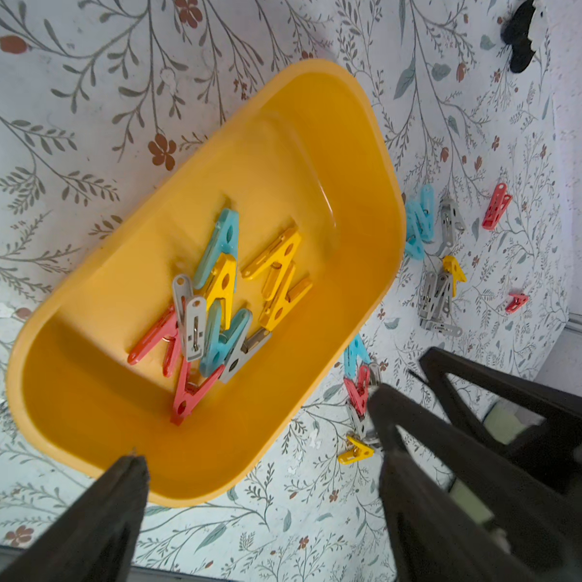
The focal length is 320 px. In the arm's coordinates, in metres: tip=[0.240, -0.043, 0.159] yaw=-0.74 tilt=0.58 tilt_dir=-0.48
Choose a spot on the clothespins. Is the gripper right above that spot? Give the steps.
Clothespins: pixel (217, 313)
Going straight down, the gripper lands at: (151, 306)
Gap right in the image: about 0.041 m
Gap up in the image: about -0.011 m
Image right, in the arm's axes = (cos(yaw), sin(yaw)) = (cos(-0.74), sin(-0.74)) = (0.738, -0.674)
Image up, in the arm's axes = (-sin(yaw), cos(yaw)) = (0.674, 0.738)
Move = gap right * image right + gap up * image up = 0.041 * (0.738, -0.674) + (-0.011) * (0.674, 0.738) = (0.023, -0.036) m
Goal = tip + move = (0.240, -0.043) + (0.023, -0.036) = (0.263, -0.079) m
Length of the move = sqrt(0.023^2 + (-0.036)^2) = 0.043 m
Lined up (within 0.02 m)? 0.043 >= 0.02, so no
